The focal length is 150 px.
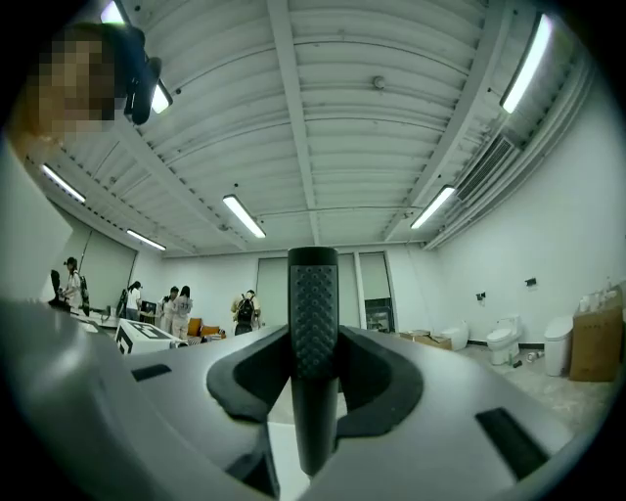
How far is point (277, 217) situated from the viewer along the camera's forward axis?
9.214ft

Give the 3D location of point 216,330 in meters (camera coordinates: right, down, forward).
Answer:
(-2.370, 1.930, 2.949)

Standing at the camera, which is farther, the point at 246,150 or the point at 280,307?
the point at 280,307

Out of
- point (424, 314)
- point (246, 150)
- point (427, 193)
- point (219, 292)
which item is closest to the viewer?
point (246, 150)

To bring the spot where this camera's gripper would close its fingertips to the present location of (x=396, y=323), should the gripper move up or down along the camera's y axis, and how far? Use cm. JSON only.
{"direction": "down", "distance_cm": 163.9}

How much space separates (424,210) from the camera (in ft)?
6.876

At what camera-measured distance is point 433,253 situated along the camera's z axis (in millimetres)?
3437

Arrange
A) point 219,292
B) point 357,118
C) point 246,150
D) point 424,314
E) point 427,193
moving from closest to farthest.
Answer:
point 357,118 → point 246,150 → point 427,193 → point 424,314 → point 219,292

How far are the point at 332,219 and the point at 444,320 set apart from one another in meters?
3.719

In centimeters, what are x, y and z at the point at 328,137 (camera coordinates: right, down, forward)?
(15.5, -126.1, 139.9)

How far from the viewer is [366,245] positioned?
3.780 meters

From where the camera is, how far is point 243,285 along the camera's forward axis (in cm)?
364.8

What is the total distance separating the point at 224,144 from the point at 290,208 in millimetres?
1504

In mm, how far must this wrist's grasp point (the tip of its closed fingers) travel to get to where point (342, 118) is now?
1782

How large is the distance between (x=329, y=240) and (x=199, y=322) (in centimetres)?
411.4

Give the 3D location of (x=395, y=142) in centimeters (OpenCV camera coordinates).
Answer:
(96.3, -128.6, 138.2)

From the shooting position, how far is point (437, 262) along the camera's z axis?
10.915 feet

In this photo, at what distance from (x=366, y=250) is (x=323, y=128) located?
302.9cm

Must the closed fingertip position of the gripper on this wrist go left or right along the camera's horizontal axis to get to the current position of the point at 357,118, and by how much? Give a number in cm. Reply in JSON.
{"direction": "right", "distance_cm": 44.8}

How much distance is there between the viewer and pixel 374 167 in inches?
69.73

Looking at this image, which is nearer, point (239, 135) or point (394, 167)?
point (239, 135)

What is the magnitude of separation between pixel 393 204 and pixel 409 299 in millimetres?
2273

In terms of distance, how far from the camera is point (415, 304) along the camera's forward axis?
3036mm

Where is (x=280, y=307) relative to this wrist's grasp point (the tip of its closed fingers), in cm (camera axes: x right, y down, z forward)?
(-83.7, 136.0, 337.5)

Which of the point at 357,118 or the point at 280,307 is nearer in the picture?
the point at 357,118

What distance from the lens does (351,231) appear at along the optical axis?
3.404m

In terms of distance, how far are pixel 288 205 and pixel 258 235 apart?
0.819 m
